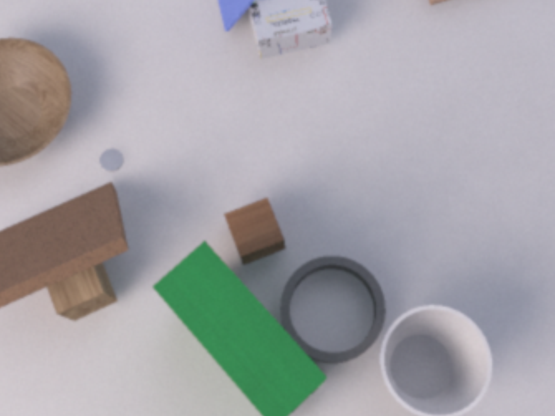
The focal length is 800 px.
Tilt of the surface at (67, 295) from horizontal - 1 degree
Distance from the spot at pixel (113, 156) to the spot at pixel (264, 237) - 0.177 metres
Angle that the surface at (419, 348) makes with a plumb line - 90 degrees
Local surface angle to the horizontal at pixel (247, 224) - 0 degrees
